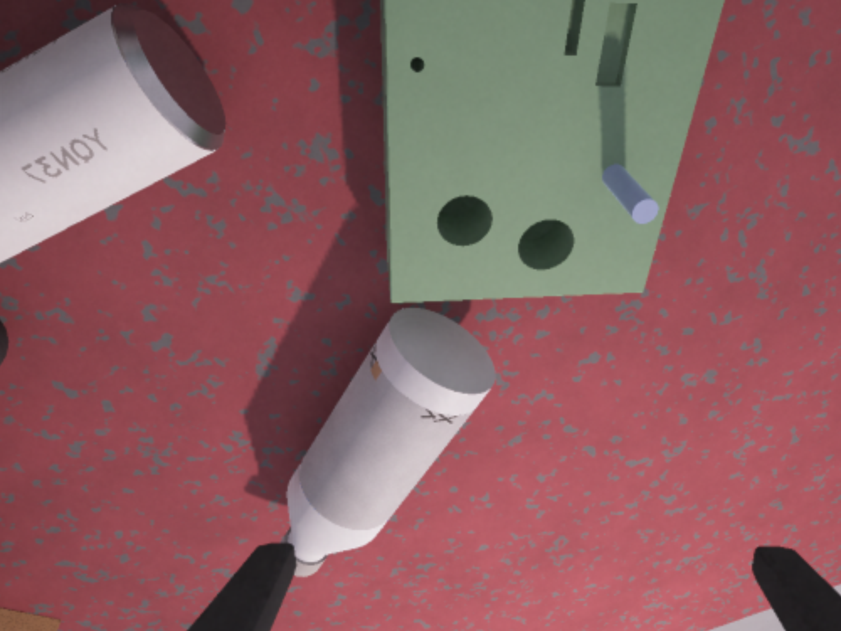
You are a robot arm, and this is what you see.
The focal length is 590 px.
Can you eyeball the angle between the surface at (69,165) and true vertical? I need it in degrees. 80
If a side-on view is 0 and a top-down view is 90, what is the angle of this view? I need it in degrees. 53
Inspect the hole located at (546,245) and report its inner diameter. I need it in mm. 25
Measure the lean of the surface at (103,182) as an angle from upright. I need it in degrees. 55
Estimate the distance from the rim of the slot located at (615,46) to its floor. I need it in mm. 5
